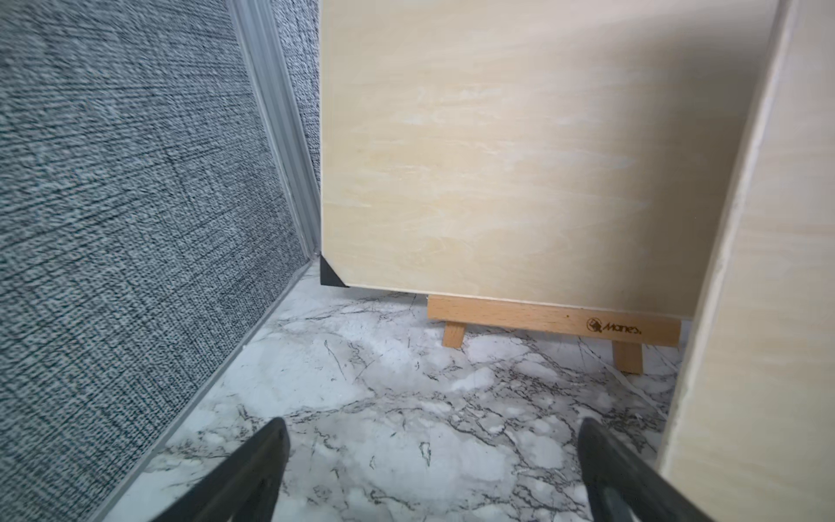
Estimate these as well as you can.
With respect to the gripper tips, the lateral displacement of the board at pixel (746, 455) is 0.136 m right.
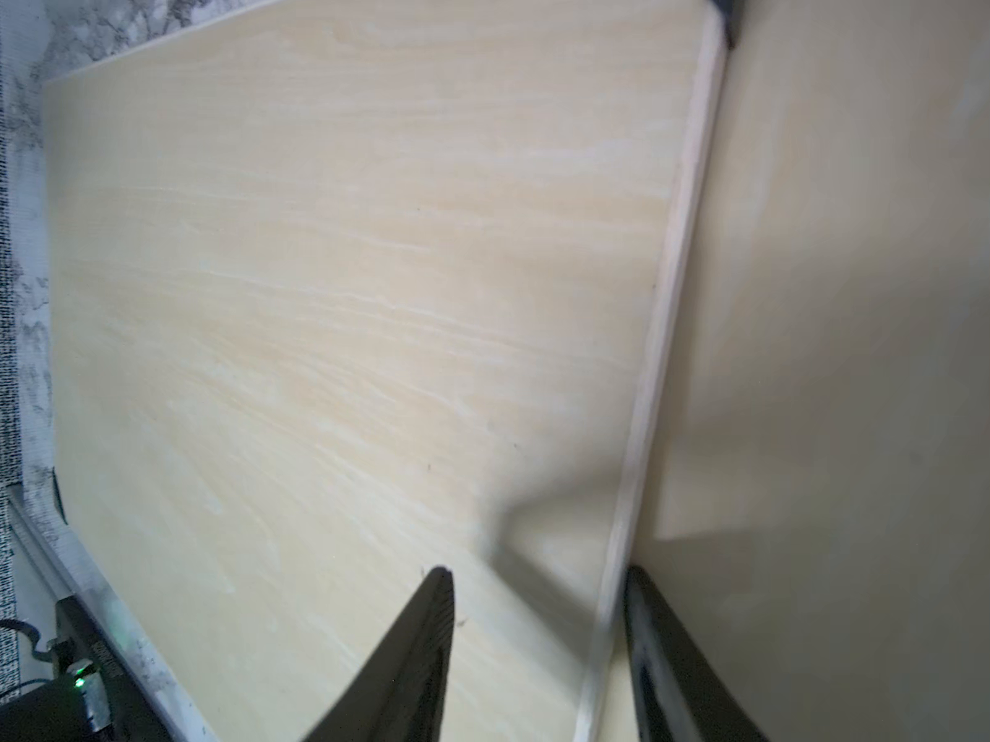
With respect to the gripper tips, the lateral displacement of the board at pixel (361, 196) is 0.055 m left.
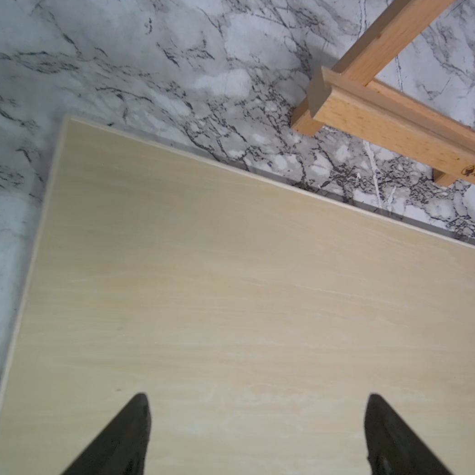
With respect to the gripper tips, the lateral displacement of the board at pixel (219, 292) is 0.021 m left.
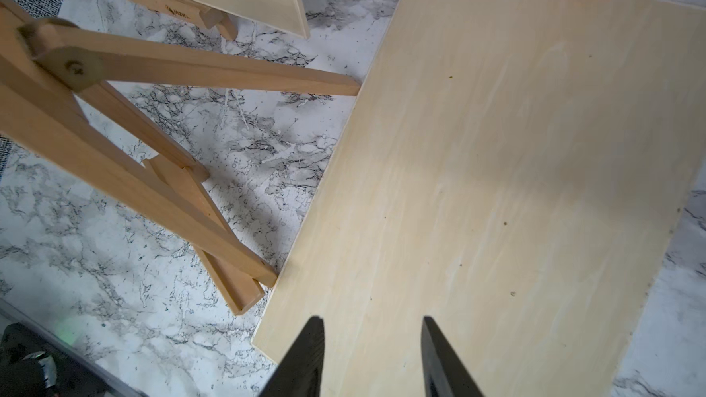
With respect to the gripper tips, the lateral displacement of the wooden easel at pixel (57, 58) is 0.150 m left.
